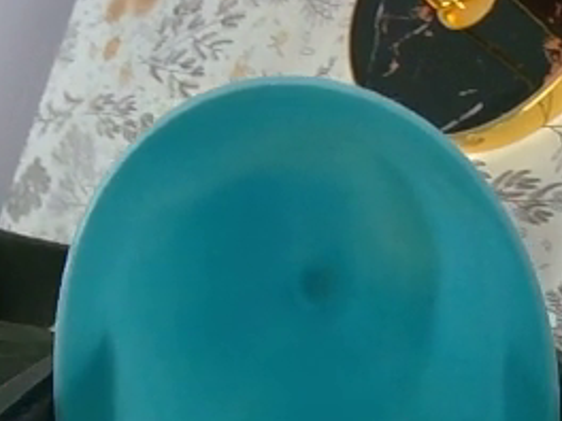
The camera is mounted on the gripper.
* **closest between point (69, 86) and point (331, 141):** Point (331, 141)
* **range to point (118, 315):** 0.11 meters
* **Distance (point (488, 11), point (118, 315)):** 0.34 meters
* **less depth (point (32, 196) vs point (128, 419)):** Point (128, 419)
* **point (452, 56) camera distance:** 0.42 meters
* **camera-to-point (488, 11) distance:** 0.41 meters
